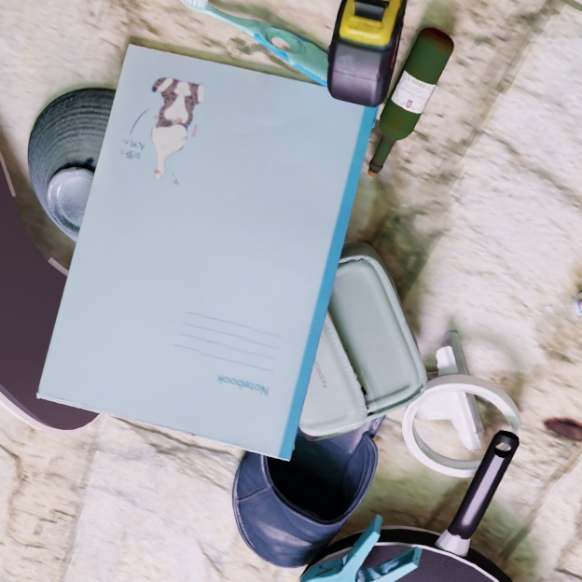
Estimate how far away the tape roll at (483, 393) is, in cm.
67.4
